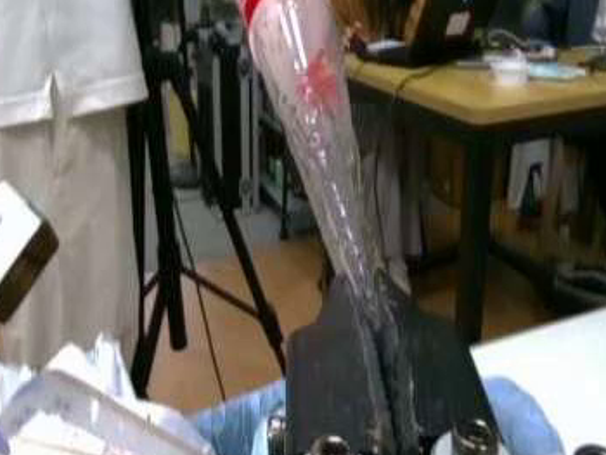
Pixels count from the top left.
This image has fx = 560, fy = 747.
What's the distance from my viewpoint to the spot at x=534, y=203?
2.92 metres.
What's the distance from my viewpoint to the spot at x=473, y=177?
1.28 metres.
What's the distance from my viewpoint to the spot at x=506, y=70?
1.44 metres.
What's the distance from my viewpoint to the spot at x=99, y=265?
0.81 metres.
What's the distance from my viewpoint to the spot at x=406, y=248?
2.13 metres.
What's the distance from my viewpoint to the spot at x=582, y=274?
1.88 metres.
